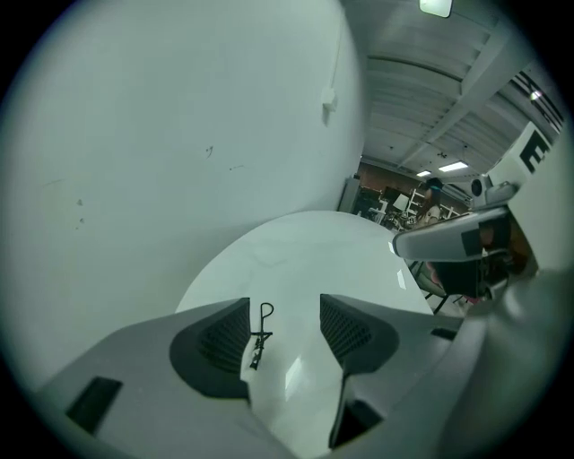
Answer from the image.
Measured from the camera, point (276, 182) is 0.463 metres away.
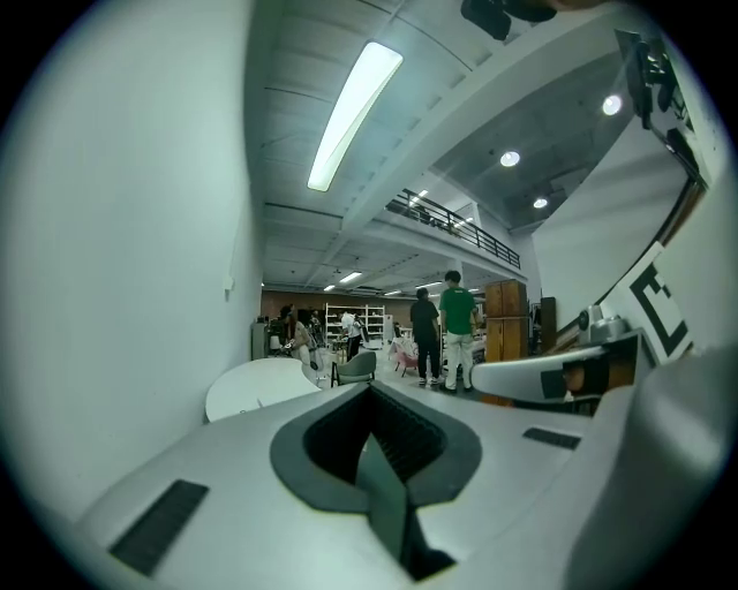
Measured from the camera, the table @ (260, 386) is 0.810 metres away.
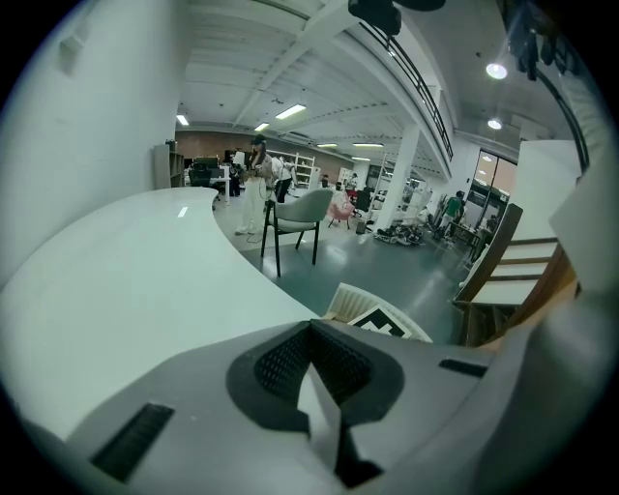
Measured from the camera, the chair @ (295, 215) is 1.049 metres away.
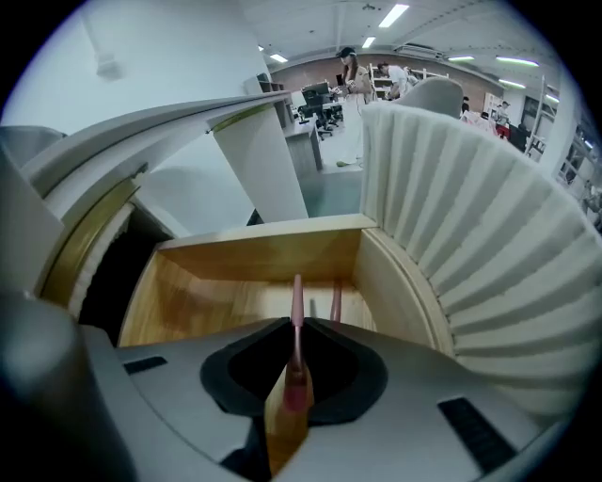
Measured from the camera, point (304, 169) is 1.388 metres away.
